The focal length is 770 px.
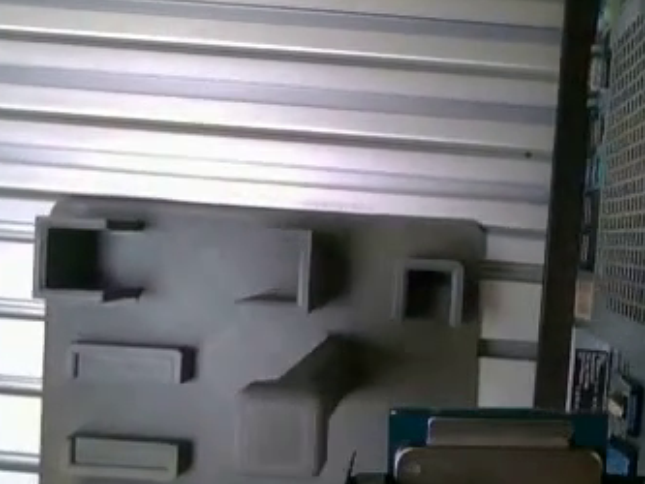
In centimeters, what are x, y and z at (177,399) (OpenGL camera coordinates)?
(-7.2, -8.0, -39.7)

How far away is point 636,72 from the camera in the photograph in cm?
26.9

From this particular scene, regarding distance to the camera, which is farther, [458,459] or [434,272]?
[434,272]

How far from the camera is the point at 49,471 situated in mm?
406

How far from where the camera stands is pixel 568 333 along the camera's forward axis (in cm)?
35.4

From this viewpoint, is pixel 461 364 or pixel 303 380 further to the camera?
pixel 461 364

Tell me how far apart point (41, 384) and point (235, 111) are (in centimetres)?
17.2

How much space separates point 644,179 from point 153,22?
26.6cm

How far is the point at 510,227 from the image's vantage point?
1.233 feet

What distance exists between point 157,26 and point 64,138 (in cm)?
7.4

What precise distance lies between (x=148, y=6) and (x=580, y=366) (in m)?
0.280

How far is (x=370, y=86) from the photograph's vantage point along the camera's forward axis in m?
0.387

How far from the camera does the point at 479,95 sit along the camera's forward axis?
37.8cm

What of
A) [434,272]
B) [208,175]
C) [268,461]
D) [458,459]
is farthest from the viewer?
[208,175]

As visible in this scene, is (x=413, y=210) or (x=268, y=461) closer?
(x=268, y=461)

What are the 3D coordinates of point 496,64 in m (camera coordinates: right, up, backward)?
(0.087, 0.088, -0.377)

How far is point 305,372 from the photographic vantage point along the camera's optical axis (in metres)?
0.281

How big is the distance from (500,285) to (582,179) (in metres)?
0.067

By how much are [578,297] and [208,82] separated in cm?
21.3

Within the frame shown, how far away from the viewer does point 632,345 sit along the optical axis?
0.798 ft

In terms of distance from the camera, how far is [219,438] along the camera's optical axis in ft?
1.291

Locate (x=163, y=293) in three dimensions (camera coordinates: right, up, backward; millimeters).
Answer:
(-78, -26, -398)

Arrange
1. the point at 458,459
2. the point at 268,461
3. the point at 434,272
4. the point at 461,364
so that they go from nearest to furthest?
the point at 458,459
the point at 268,461
the point at 434,272
the point at 461,364
